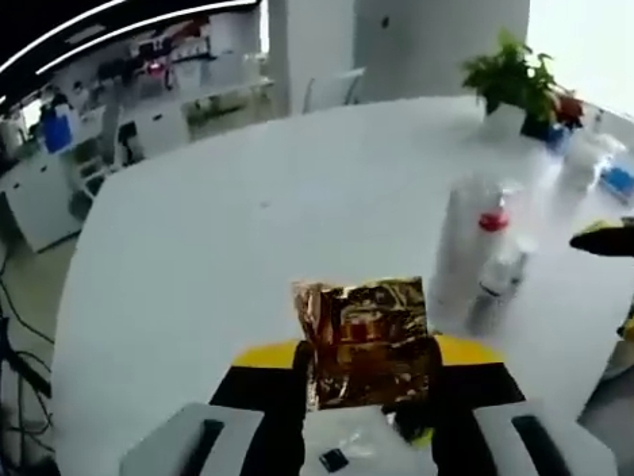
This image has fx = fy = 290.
If I'm looking through this camera, how far away is the white bench at [235, 238]? Answer: About 19.4 inches
So how far away from us is the crumpled gold sachet at [364, 340] in this picture? Answer: About 4.9 inches
How much further from the lens than point [120, 306] is point [410, 4]? Answer: About 67.5 inches
What's the camera depth reading for point [339, 218]? Answer: About 20.1 inches
